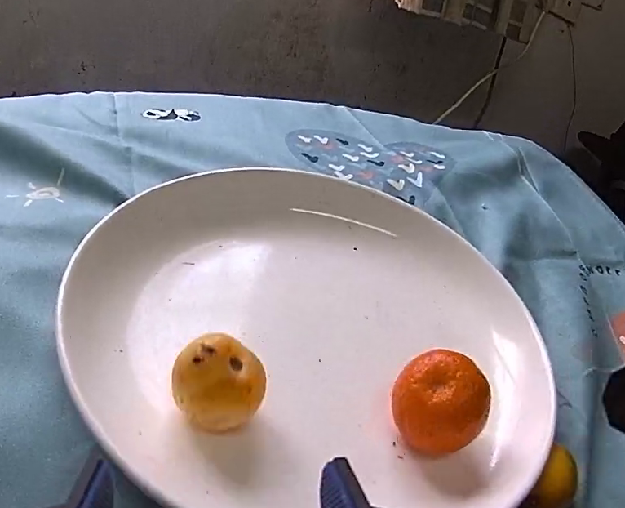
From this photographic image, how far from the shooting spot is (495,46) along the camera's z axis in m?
1.011

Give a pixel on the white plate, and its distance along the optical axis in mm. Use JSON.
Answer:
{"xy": [297, 279], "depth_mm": 298}

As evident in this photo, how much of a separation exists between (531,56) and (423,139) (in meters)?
0.750

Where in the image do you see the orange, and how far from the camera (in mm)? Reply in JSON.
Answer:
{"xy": [441, 402], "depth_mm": 213}

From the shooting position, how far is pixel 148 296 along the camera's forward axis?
254mm

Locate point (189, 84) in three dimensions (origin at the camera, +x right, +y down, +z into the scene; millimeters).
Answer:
(-228, -343, 939)

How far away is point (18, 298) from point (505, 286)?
0.929 ft

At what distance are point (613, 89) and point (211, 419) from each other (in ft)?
4.617

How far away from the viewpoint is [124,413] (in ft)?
0.617

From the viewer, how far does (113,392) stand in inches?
7.65

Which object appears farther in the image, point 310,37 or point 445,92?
point 445,92

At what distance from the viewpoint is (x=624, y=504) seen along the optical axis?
0.222 metres

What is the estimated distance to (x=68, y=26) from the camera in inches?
30.87

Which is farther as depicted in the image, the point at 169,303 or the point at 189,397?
the point at 169,303

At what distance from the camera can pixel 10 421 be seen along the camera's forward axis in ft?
0.569

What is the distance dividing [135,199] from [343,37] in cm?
81.2

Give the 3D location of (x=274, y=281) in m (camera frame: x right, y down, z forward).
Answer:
(-0.022, 0.016, 0.291)

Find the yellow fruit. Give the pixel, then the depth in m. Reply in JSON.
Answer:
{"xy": [219, 383], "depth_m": 0.188}

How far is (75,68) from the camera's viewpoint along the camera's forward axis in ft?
2.752

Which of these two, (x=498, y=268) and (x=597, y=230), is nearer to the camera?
(x=498, y=268)
